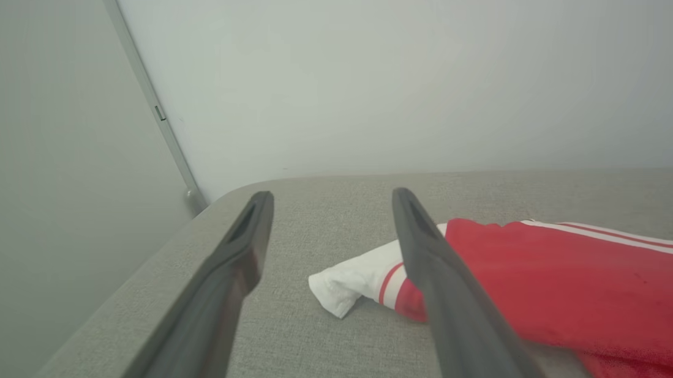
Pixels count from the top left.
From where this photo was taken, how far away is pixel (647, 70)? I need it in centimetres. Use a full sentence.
The z-distance from the camera to pixel (647, 70) is 43.4 centimeters.

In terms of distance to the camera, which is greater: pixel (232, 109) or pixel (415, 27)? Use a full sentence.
Between pixel (415, 27) and pixel (232, 109), the one that lies farther from the camera is pixel (232, 109).

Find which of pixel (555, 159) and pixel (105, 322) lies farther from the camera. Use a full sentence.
Between pixel (555, 159) and pixel (105, 322), the one lying at greater depth is pixel (555, 159).

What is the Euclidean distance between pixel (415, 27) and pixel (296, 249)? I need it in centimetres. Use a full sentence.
The Euclidean distance from pixel (415, 27) to pixel (296, 249) measures 42.6 centimeters.

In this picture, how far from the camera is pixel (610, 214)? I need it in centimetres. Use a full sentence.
The distance between the camera and pixel (610, 214) comes out to 28.1 centimeters.

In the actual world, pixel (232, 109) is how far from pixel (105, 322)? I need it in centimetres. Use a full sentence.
The distance from pixel (232, 109) to pixel (105, 322) is 48.9 centimeters.

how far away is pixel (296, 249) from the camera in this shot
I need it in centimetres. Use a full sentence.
Relative to the camera, pixel (296, 249) sits at a depth of 32.9 centimeters.

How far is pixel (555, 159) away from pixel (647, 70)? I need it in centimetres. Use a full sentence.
The distance from pixel (555, 159) to pixel (647, 70) is 19.7 centimeters.

